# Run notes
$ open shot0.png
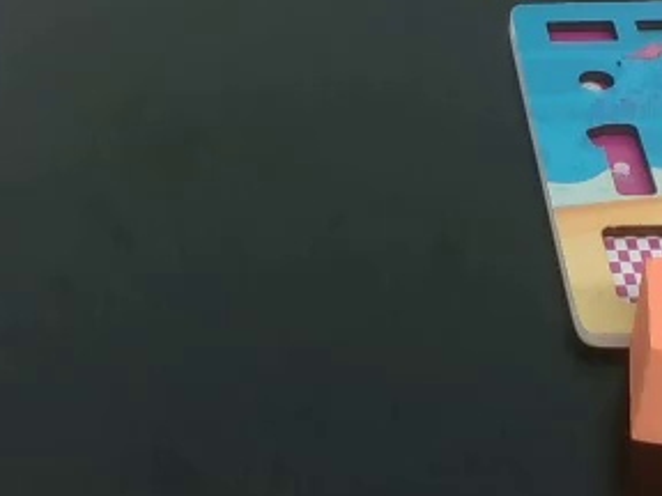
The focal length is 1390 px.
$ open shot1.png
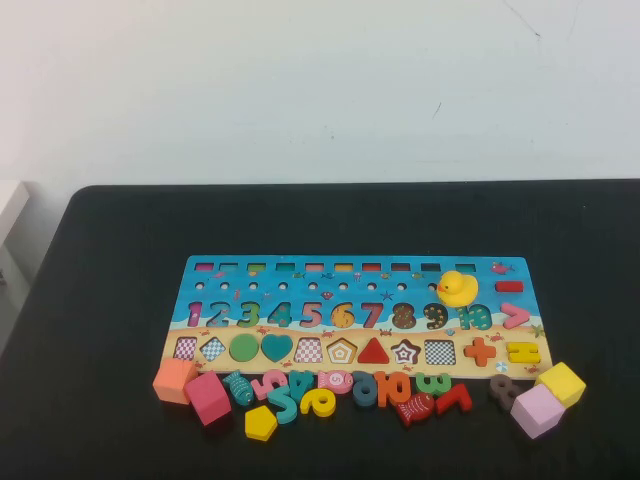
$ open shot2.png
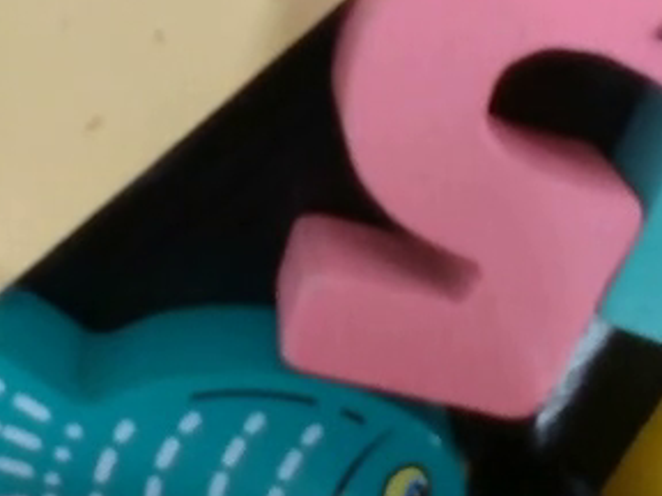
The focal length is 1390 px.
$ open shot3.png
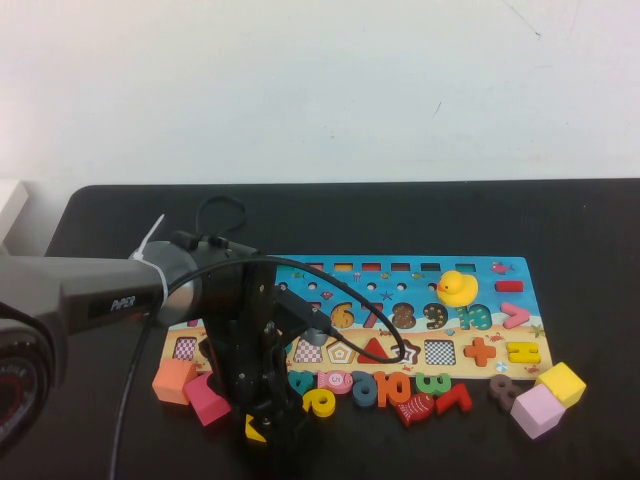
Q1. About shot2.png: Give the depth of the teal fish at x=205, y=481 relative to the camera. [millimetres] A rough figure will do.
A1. As far as I can tell, the teal fish at x=205, y=481 is 107 mm from the camera.

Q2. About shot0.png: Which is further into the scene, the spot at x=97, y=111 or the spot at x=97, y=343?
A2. From the camera's viewpoint, the farther of the spot at x=97, y=111 and the spot at x=97, y=343 is the spot at x=97, y=111.

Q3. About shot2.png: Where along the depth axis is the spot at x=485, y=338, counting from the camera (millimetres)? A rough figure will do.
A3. As far as I can tell, the spot at x=485, y=338 is 104 mm from the camera.

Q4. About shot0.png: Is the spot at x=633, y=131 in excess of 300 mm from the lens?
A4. yes

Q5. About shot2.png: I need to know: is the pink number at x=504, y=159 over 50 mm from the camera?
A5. yes

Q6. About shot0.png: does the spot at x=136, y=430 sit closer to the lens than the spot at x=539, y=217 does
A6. yes

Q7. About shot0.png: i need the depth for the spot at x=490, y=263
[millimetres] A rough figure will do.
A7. As far as I can tell, the spot at x=490, y=263 is 352 mm from the camera.

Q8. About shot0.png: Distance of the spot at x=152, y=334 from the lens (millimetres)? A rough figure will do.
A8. Along the camera's viewing axis, the spot at x=152, y=334 is 331 mm out.

